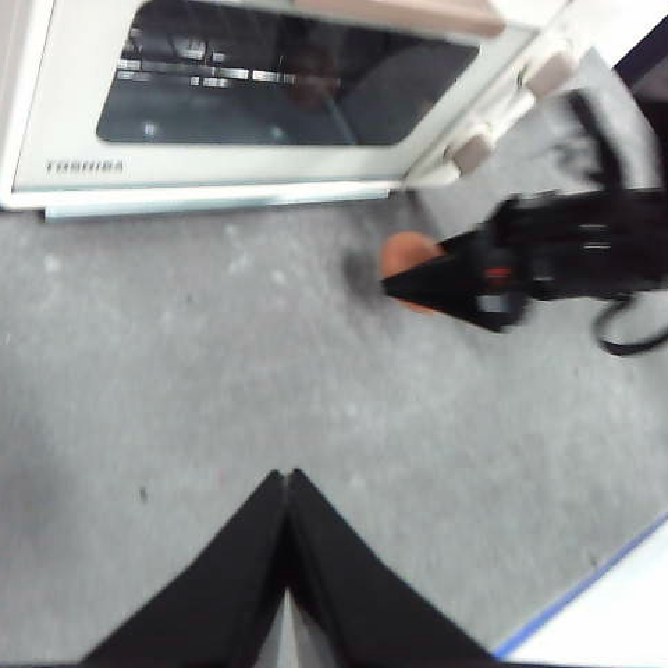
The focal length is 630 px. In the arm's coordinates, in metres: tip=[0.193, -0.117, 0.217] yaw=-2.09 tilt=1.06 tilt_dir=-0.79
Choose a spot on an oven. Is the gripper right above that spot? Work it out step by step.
Oven: pixel (84, 139)
Where the gripper would land: (87, 665)
Offset right in the picture ~ -0.058 m
Offset up in the picture ~ 0.213 m
Picture right, in the arm's axes = (cos(yaw), sin(yaw)) = (cos(-2.09), sin(-2.09)) = (-0.496, -0.868)
Picture up, in the arm's axes = (-sin(yaw), cos(yaw)) = (0.868, -0.496)
Move = offset right * picture right + offset up * picture up = -0.058 * (-0.496, -0.868) + 0.213 * (0.868, -0.496) = (0.214, -0.055) m
New position = tip + move = (0.193, -0.117) + (0.214, -0.055) = (0.407, -0.172) m
Distance to move = sqrt(0.214**2 + (-0.055)**2) = 0.221 m
Lined up (within 0.02 m)? 0.221 >= 0.02, so no
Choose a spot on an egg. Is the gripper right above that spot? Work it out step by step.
Egg: pixel (405, 256)
Where the gripper would land: (87, 665)
Offset right in the picture ~ 0.166 m
Offset up in the picture ~ 0.264 m
Picture right, in the arm's axes = (cos(yaw), sin(yaw)) = (cos(-2.09), sin(-2.09)) = (-0.496, -0.868)
Picture up, in the arm's axes = (-sin(yaw), cos(yaw)) = (0.868, -0.496)
Move = offset right * picture right + offset up * picture up = 0.166 * (-0.496, -0.868) + 0.264 * (0.868, -0.496) = (0.147, -0.275) m
New position = tip + move = (0.193, -0.117) + (0.147, -0.275) = (0.340, -0.392) m
Distance to move = sqrt(0.147**2 + (-0.275)**2) = 0.312 m
Lined up (within 0.02 m)? 0.312 >= 0.02, so no
